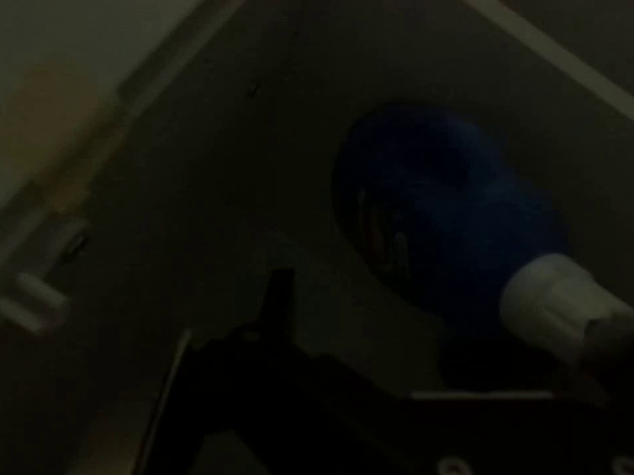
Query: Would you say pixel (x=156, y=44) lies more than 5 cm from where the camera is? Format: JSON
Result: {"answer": true}
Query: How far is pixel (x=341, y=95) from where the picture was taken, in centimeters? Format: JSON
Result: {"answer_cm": 21.4}
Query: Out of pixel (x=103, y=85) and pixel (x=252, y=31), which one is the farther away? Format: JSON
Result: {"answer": "pixel (x=252, y=31)"}
